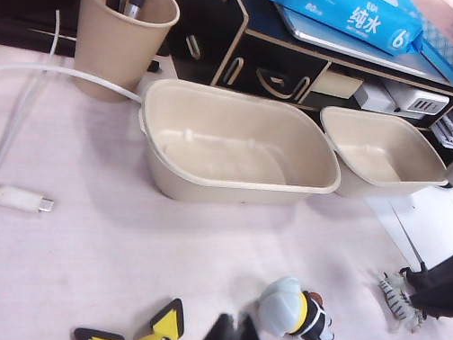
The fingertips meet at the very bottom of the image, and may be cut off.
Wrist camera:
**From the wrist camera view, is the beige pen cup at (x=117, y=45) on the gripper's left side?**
yes

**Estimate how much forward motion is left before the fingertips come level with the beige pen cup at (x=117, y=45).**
25.4 centimeters more.

